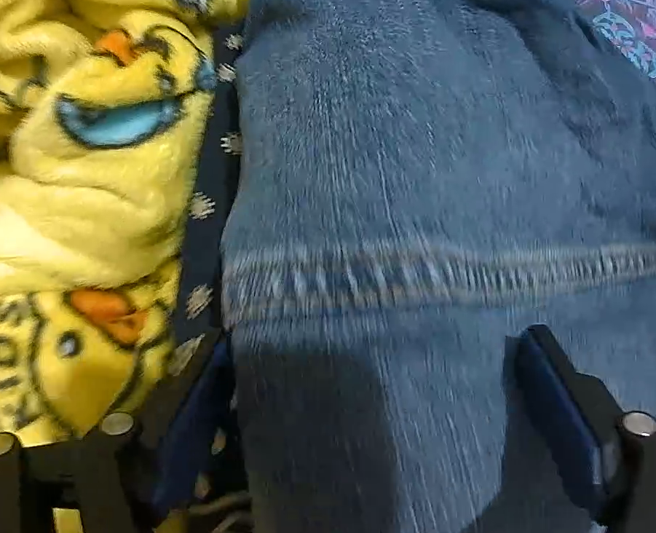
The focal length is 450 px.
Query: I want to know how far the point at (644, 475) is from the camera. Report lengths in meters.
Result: 0.052
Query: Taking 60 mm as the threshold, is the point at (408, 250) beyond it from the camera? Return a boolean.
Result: true
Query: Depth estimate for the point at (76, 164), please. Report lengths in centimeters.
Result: 14.1
